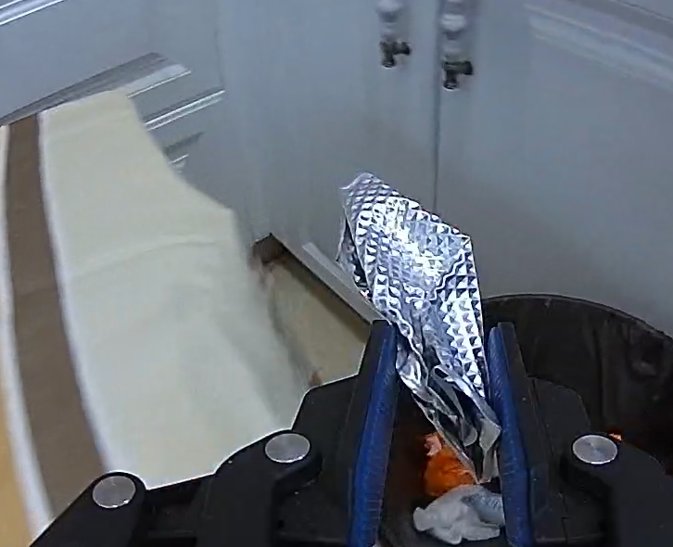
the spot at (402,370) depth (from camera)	12 cm
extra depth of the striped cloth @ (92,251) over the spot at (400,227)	13 cm
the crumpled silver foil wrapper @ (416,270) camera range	13 cm
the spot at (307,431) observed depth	9 cm
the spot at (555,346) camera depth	45 cm
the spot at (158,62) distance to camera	73 cm
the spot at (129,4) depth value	65 cm
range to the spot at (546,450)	8 cm
